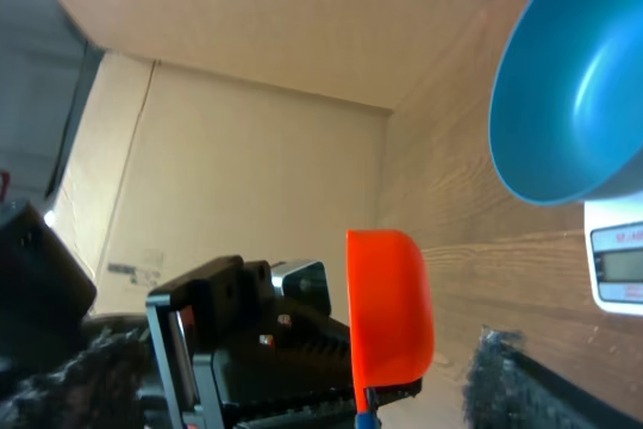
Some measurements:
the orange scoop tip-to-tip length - 5.7 cm
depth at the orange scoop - 13.6 cm
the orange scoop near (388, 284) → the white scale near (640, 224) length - 23.9 cm
